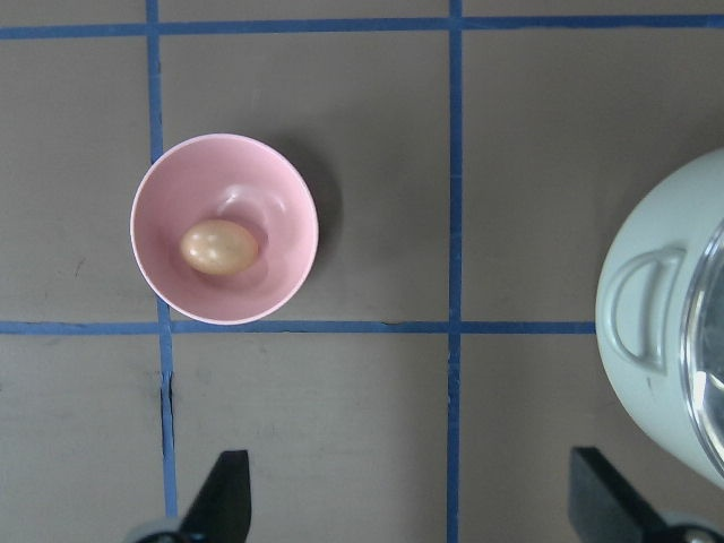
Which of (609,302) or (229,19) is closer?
(609,302)

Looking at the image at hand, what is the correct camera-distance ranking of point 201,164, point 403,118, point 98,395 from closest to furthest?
point 201,164 → point 403,118 → point 98,395

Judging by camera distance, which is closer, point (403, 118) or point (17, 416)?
point (403, 118)

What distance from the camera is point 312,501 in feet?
1.462

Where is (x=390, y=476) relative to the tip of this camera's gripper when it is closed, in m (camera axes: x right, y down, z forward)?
(0.008, 0.116, 0.281)

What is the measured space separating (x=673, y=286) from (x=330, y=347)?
0.827 ft

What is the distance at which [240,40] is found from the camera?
16.33 inches

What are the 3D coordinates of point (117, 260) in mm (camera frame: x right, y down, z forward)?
(-207, -8, 434)

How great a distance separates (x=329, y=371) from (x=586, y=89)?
304mm

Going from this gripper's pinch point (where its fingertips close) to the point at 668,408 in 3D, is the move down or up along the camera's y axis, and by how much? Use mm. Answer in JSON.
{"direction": "down", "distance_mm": 25}

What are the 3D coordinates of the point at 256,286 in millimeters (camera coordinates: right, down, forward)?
(-88, 13, 417)

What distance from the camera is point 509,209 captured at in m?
0.419

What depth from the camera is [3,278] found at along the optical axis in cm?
43.8

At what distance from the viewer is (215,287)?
1.342 feet

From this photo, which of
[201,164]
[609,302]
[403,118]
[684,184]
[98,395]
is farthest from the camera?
[98,395]

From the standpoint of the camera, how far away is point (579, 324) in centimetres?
42.5

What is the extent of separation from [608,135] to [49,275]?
0.469 meters

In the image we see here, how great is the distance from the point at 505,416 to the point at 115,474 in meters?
0.336

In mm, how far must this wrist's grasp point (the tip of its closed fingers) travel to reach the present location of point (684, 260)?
223

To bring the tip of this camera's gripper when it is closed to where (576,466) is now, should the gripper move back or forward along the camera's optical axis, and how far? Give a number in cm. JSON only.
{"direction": "back", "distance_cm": 2.0}

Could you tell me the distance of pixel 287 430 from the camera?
441 millimetres

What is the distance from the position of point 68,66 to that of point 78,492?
360 millimetres

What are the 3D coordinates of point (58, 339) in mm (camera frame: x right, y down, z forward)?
(-261, 59, 442)

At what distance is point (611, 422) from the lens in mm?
431

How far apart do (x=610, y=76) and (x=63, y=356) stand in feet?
1.644

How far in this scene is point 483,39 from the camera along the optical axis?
40.8cm
